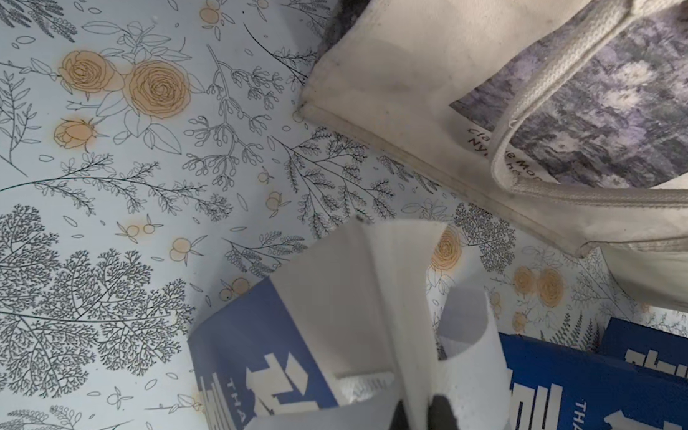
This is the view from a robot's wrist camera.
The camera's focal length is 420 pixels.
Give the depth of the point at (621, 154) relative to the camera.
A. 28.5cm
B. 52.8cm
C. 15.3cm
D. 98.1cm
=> A. 28.5cm
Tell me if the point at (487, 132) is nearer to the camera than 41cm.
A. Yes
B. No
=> A. Yes
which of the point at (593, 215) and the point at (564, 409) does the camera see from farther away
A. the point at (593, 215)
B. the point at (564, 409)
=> A. the point at (593, 215)
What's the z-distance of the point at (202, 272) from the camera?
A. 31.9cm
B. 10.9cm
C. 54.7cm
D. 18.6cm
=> A. 31.9cm
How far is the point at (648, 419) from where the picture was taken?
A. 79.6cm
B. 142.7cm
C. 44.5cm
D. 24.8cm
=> D. 24.8cm
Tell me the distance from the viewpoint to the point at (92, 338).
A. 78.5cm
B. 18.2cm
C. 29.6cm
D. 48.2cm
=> C. 29.6cm
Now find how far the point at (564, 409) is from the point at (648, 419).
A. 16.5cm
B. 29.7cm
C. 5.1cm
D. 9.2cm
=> C. 5.1cm
